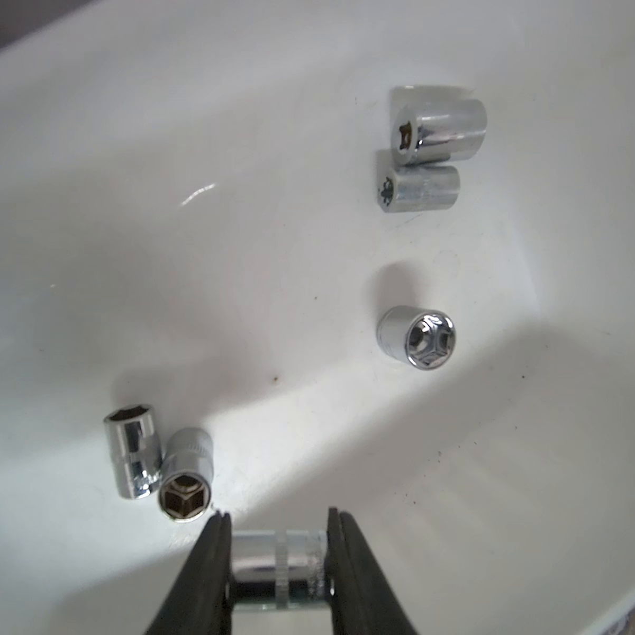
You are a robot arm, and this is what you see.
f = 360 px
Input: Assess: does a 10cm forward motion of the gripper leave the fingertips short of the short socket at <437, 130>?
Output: no
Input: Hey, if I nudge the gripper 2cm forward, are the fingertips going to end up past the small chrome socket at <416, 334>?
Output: no
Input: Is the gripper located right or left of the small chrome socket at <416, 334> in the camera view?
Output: left
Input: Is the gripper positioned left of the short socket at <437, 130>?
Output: yes
